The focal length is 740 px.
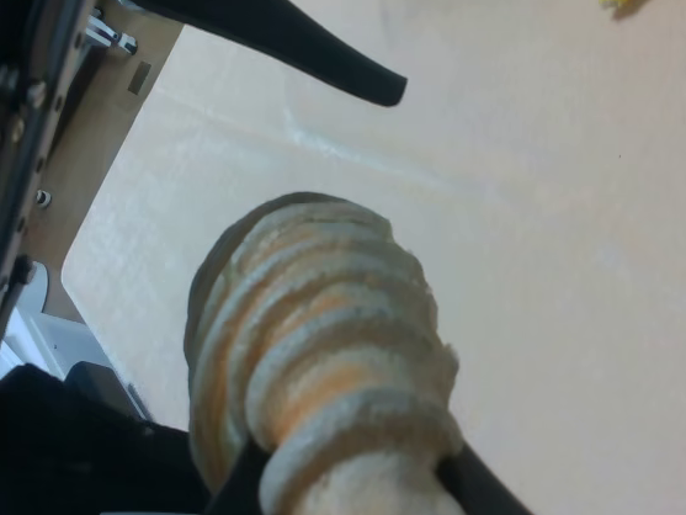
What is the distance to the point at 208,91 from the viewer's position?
637 millimetres

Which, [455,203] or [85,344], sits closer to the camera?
[455,203]

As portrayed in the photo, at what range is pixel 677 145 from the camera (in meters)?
0.332

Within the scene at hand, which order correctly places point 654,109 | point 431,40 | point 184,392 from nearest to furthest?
1. point 654,109
2. point 431,40
3. point 184,392

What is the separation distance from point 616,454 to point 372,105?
26.7cm

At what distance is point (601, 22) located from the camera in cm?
38.2

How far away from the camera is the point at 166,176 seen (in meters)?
0.637

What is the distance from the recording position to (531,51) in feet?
1.336

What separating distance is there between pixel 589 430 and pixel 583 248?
0.083 metres

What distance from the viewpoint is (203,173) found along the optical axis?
0.597m

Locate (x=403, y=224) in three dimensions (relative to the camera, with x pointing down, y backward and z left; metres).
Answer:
(-0.019, -0.428, -0.035)

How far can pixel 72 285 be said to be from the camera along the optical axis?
688mm

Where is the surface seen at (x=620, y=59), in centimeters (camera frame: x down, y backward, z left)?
(-9.5, -36.7, -13.4)

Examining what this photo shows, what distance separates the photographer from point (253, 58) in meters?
0.605

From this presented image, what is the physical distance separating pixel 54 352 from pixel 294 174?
110.8cm

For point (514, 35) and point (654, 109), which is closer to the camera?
point (654, 109)

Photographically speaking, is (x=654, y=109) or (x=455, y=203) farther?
(x=455, y=203)

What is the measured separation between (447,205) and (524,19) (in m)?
0.111

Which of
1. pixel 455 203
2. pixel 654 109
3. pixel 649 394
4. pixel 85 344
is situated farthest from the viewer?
pixel 85 344

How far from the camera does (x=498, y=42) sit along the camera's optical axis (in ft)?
1.396

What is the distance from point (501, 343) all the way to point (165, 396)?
0.270 meters

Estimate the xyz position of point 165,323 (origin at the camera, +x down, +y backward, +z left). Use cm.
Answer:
(5.0, -55.9, 13.5)

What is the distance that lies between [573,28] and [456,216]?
112 mm
